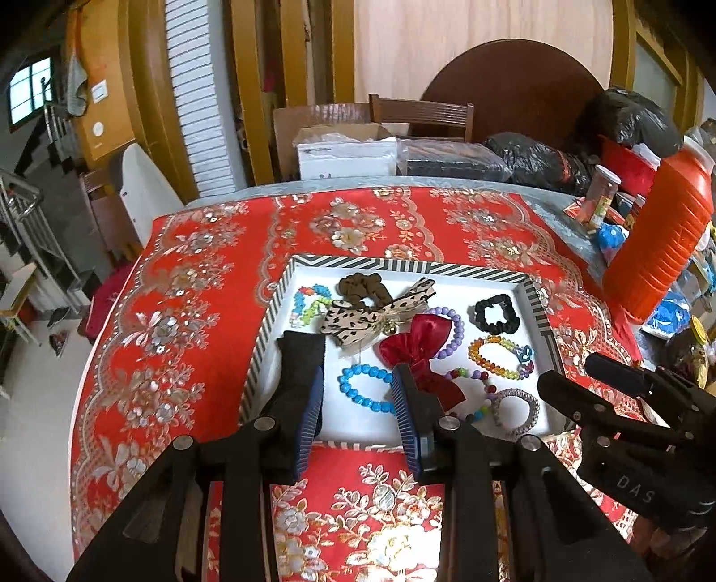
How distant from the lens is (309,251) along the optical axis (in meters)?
0.425

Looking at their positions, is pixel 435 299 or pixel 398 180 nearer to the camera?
pixel 435 299

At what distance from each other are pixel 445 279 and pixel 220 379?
31.2 cm

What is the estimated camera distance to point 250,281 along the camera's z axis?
381 mm

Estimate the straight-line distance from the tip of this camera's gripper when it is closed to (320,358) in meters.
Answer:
0.149

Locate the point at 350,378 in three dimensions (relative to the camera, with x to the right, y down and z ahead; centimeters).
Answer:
(-0.9, 8.1, 28.1)

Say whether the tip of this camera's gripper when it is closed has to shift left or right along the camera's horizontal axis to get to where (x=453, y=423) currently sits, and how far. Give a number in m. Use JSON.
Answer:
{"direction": "right", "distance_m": 0.030}

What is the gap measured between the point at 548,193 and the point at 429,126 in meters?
0.586

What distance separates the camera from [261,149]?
0.935 metres

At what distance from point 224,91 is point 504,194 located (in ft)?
3.581

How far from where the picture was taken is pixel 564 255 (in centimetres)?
42.6

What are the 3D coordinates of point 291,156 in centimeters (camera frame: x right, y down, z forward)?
(-25.5, -54.8, 91.9)

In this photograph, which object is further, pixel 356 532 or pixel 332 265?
pixel 332 265

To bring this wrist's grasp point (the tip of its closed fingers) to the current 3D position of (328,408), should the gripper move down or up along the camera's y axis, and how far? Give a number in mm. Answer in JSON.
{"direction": "down", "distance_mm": 71}

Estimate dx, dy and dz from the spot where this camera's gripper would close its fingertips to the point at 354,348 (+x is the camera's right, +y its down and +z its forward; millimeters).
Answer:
(-4, 18, 174)

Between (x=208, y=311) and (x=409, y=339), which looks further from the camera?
(x=208, y=311)

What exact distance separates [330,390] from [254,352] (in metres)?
0.086

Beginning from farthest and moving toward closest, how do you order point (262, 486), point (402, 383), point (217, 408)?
point (217, 408)
point (402, 383)
point (262, 486)

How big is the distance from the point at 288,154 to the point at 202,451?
106.3 cm

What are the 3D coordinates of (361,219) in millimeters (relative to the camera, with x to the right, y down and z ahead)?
(6, -148, 484)

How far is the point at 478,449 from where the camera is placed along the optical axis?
6.5 centimetres

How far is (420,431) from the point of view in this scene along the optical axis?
3.01 inches

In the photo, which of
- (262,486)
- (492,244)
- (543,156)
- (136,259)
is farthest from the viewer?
(136,259)

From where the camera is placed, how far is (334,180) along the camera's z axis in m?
0.598

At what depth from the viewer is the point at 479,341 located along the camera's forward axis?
0.991 feet

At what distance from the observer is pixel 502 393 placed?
0.257 metres

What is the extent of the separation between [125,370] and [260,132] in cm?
96.9
